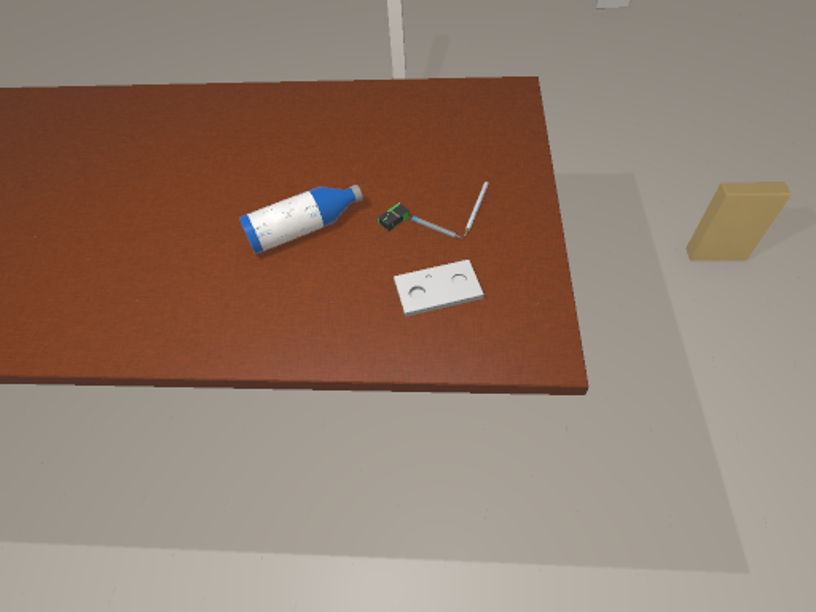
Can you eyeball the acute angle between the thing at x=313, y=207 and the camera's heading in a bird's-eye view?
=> approximately 66 degrees
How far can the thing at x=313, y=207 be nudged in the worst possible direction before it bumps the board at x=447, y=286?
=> approximately 16 centimetres
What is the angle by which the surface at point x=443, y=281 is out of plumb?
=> approximately 89 degrees
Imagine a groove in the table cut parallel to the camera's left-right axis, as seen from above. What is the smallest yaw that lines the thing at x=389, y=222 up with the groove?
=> approximately 42 degrees
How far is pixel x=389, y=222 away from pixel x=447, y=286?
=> approximately 17 centimetres
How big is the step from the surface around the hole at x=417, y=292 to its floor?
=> approximately 1 centimetre
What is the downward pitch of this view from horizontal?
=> approximately 54 degrees
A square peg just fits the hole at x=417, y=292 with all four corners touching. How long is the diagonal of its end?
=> approximately 3 centimetres
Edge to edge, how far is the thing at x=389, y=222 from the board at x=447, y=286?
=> approximately 11 centimetres
